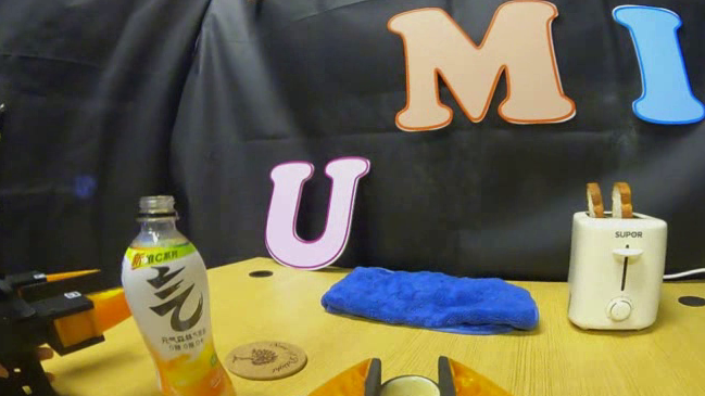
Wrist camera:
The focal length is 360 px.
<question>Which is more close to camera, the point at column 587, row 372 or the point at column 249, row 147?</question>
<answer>The point at column 587, row 372, by the look of it.</answer>
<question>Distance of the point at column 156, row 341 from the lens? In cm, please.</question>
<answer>Depth: 17.2 cm.</answer>
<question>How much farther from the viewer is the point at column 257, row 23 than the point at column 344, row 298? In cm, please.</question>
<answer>I'd say 50.4 cm.</answer>
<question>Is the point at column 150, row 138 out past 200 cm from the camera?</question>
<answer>no</answer>
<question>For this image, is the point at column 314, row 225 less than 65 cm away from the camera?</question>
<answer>no</answer>
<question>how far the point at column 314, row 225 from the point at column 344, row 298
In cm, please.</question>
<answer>Just about 38.1 cm.</answer>
